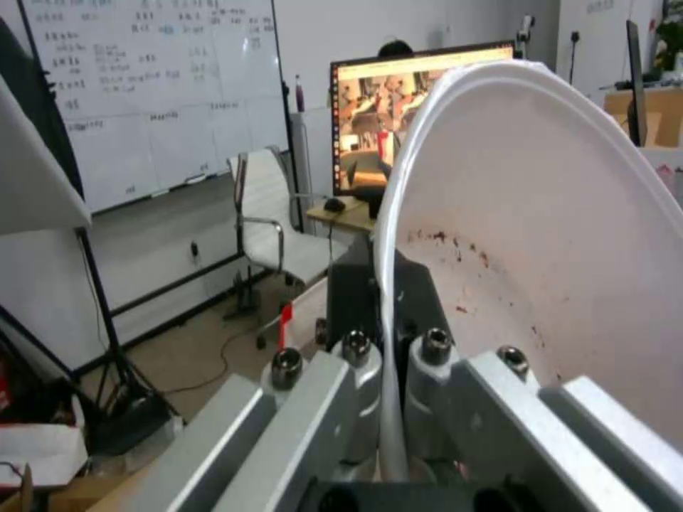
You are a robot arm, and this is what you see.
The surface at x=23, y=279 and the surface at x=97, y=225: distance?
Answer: around 1.5 feet
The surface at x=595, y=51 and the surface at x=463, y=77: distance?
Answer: around 18.0 feet
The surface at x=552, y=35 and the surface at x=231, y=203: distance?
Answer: around 16.0 feet
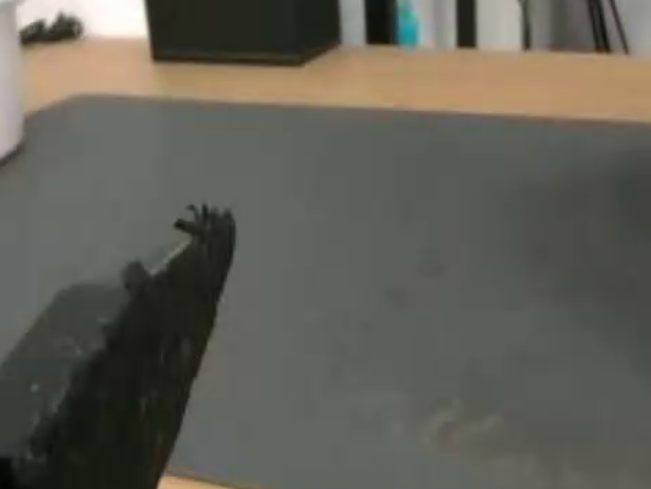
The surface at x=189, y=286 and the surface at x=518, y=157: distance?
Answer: around 1.4 feet
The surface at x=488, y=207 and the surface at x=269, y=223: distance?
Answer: around 0.5 feet
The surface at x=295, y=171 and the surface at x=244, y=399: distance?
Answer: around 0.8 feet
